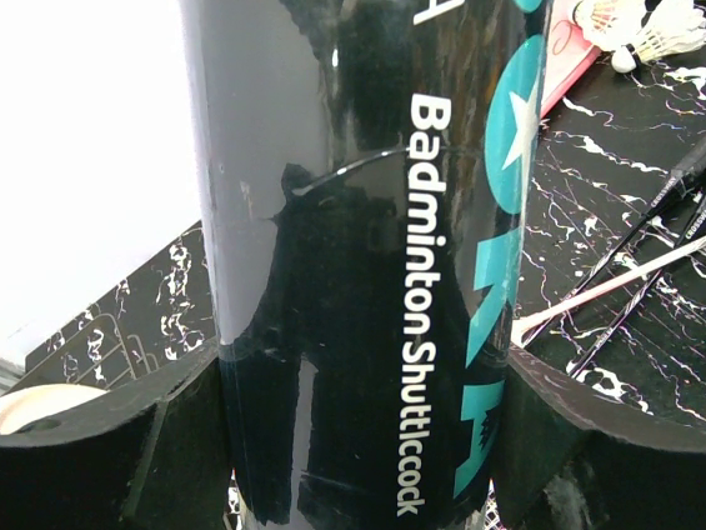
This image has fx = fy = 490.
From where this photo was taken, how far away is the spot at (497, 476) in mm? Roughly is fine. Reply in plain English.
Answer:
The spot at (497, 476) sits about 120 mm away.
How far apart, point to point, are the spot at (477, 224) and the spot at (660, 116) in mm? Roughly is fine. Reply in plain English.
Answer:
That's roughly 507 mm.
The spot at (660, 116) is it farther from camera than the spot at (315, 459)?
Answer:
Yes
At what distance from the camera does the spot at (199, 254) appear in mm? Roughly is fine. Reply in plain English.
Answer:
Looks like 670 mm.
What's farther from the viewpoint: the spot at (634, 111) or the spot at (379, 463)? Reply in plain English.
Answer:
The farther one is the spot at (634, 111).
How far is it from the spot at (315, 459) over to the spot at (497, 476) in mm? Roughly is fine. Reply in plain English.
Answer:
It's about 55 mm.
